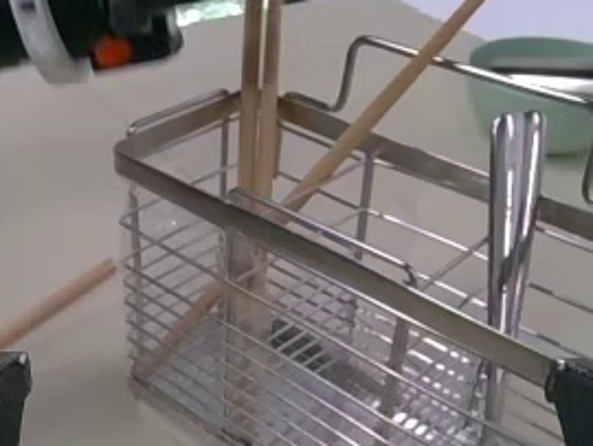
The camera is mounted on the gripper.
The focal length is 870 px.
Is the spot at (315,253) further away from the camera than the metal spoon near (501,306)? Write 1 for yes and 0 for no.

0

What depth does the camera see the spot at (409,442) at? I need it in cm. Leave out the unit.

32.1

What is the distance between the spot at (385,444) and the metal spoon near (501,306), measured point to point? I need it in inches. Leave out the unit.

2.5

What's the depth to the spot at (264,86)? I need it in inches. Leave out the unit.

14.7

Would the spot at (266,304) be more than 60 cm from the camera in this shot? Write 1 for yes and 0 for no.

0

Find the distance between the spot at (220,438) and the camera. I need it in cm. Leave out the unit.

37.0

